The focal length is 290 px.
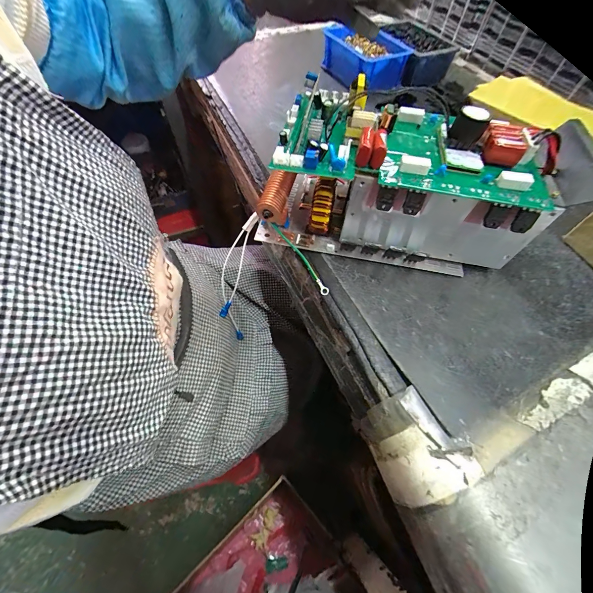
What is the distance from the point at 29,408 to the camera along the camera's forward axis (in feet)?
0.462

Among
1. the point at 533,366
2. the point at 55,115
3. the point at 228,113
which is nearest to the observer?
the point at 55,115

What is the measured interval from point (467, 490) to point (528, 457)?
5.7 centimetres

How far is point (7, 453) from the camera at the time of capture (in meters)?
0.135

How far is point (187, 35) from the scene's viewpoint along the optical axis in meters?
0.286

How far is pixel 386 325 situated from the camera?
0.879ft

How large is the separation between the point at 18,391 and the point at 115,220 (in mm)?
117

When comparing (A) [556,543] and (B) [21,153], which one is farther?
(A) [556,543]

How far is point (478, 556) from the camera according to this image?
185 millimetres

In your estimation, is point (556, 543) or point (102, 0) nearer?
point (556, 543)

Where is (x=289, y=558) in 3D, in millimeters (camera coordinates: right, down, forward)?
(-18, 679, 740)

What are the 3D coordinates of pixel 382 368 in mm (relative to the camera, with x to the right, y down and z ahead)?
(75, 63, 248)

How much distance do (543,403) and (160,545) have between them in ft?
3.188

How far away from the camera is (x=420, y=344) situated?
260 millimetres

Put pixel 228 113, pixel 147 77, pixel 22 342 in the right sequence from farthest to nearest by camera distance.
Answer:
pixel 228 113
pixel 147 77
pixel 22 342

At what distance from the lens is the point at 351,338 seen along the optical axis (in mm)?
264

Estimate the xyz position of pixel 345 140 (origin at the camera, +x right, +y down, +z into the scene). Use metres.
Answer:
(0.041, -0.129, 0.236)

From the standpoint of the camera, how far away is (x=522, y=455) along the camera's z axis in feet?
0.698

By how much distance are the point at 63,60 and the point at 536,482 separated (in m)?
0.521

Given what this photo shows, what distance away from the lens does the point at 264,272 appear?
1.486 feet

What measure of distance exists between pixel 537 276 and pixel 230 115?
1.561 feet

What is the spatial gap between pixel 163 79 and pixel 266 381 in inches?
15.41

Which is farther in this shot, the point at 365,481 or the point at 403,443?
the point at 365,481
